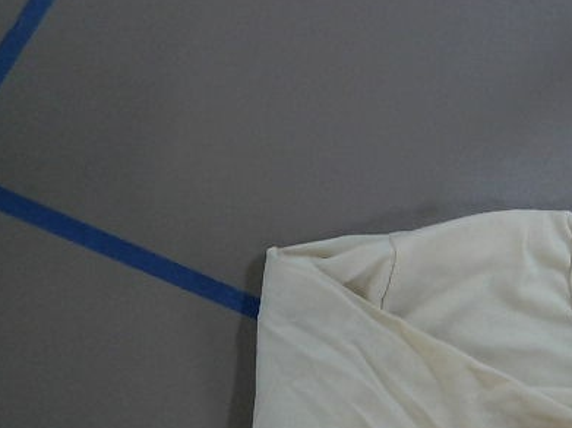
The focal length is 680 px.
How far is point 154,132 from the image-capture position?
13.51 inches

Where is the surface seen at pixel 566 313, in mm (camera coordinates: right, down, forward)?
(156, 55, 366)

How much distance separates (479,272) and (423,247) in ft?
0.113

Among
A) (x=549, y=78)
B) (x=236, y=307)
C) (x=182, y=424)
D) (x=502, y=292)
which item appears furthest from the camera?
(x=549, y=78)

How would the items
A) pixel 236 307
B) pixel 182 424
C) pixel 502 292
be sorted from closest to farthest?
pixel 182 424 < pixel 236 307 < pixel 502 292

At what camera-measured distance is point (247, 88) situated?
0.362 metres

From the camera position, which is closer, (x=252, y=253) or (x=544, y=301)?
(x=252, y=253)

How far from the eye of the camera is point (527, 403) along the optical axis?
342 millimetres

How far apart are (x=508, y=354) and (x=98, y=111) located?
242 millimetres

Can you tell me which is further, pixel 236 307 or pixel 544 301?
pixel 544 301

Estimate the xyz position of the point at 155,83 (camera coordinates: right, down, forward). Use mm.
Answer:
(-65, -66, 350)

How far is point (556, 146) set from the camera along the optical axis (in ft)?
1.309

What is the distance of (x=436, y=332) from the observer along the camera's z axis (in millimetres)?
344

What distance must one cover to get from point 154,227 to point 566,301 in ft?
0.742

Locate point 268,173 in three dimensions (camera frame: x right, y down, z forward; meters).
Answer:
(-0.009, -0.021, 0.352)

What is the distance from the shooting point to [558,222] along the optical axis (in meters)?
0.382

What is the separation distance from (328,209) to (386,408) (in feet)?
0.342

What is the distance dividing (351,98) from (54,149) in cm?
15.5

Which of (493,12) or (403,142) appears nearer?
(403,142)

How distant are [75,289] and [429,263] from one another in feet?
0.572

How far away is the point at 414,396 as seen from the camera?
33.1 centimetres

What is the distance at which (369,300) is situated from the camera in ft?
1.119

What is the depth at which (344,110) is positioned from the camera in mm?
372
